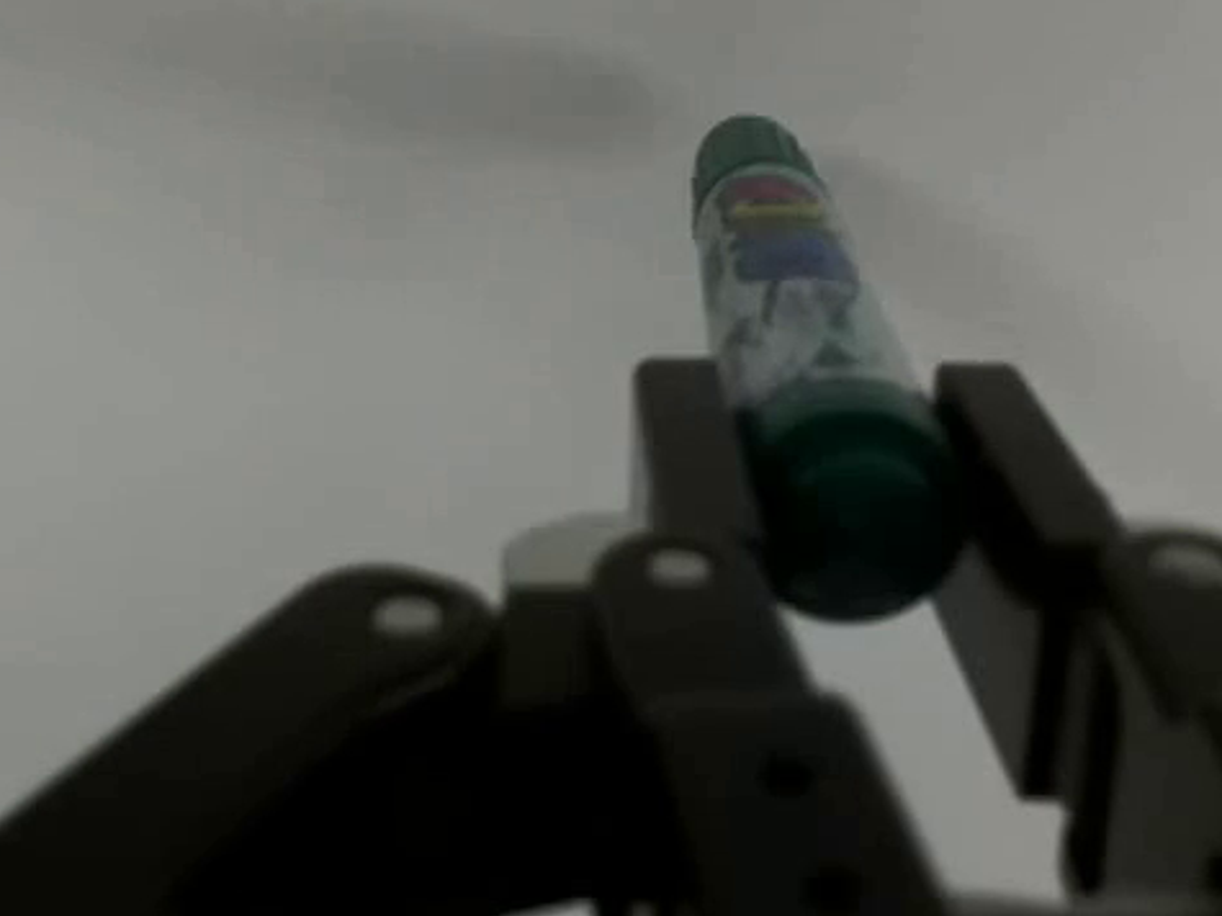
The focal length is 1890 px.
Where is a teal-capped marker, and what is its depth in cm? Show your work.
Position in the image: (827, 392)
Edge pixels: (726, 386), (898, 344)
Apparent span = √((898 - 726)² + (386 - 344)²) = 177 px
True span ≈ 1.6 cm
Distance from the camera = focal length × true span / apparent span = 1890 × 1.6 / 177 = 17.1 cm
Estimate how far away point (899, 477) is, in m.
0.15
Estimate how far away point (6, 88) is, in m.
0.28
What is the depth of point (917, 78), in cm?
27.7
